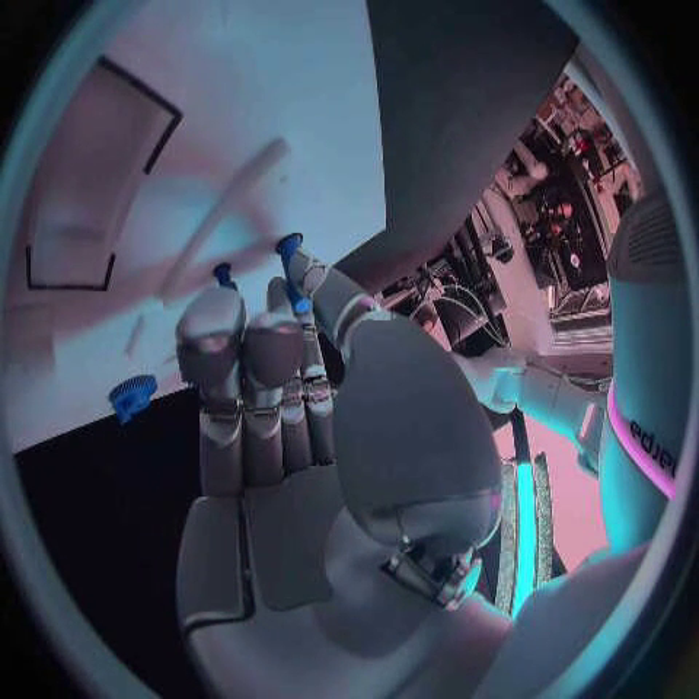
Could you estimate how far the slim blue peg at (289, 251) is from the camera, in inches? Approximately 5 inches.
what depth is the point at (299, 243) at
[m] 0.13 metres, roughly.
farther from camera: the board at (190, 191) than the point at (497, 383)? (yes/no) No.
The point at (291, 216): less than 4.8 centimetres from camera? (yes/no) No.
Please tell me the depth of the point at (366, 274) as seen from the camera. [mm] Around 340 millimetres.
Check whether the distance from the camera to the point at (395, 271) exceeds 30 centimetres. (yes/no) Yes.
